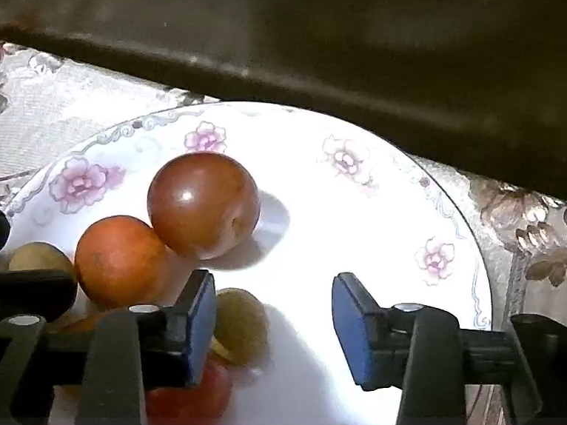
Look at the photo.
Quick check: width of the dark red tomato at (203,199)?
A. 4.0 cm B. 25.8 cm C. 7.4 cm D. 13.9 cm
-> A
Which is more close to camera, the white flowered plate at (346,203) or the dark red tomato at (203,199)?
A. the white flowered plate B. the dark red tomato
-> B
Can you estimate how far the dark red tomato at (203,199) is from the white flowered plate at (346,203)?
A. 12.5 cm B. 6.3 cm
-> B
